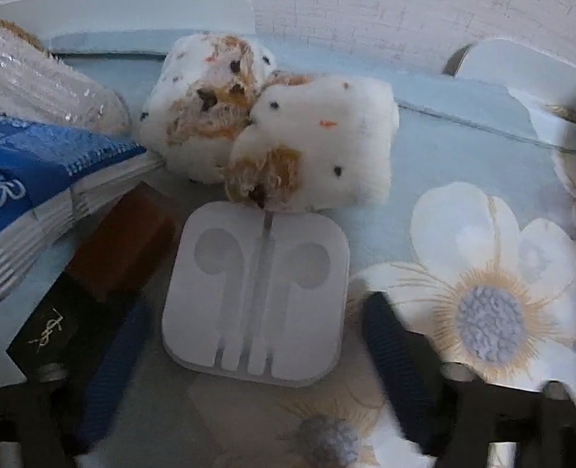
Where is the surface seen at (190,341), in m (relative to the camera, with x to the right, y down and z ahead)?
(-0.029, 0.034, 0.108)

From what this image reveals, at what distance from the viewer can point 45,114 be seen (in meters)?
0.124

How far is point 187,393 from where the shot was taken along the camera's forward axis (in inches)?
4.27

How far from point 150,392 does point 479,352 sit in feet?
0.376

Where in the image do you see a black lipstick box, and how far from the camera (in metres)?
(60, 327), 0.097 metres

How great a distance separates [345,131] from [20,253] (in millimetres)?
94

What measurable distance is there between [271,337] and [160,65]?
133 millimetres

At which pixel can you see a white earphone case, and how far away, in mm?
[258,291], 113 mm

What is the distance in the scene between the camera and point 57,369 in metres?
0.069

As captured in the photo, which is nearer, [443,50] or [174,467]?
[174,467]

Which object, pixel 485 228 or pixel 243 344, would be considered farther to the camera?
pixel 485 228

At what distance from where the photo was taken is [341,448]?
10.5cm

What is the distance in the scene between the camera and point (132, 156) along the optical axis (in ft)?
0.349

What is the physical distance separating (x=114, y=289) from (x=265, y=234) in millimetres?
51

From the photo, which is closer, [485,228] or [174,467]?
[174,467]

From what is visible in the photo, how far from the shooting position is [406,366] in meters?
0.083

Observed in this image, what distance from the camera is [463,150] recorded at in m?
0.147

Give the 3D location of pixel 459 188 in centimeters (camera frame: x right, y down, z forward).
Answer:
(7.1, -1.7, 14.0)

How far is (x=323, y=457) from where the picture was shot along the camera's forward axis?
10.3 cm
